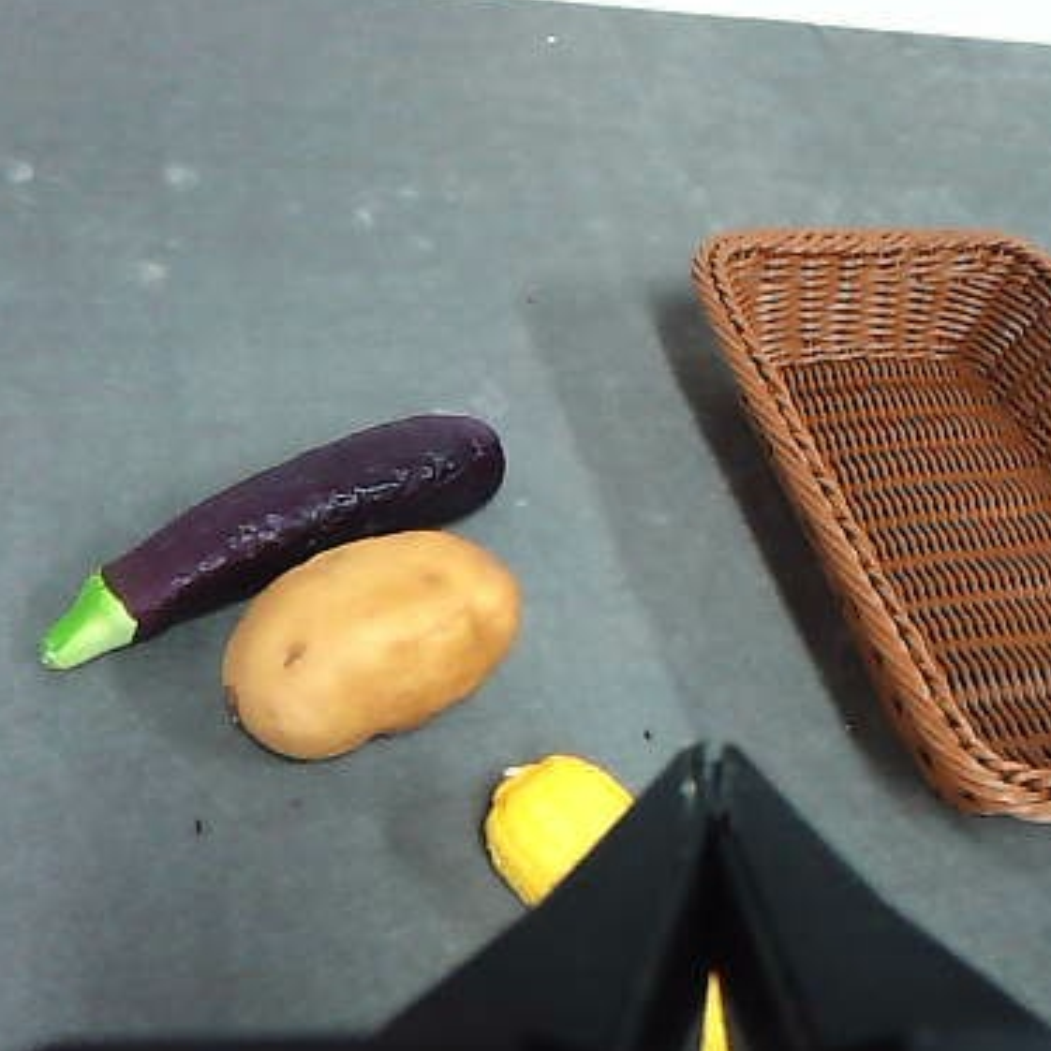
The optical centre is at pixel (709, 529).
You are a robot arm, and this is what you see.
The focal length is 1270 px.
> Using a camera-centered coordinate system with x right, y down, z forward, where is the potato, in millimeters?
(-99, 31, 383)
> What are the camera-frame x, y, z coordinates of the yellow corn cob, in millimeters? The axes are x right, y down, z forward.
(-45, 81, 374)
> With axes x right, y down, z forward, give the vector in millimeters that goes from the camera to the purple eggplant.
(-103, -22, 458)
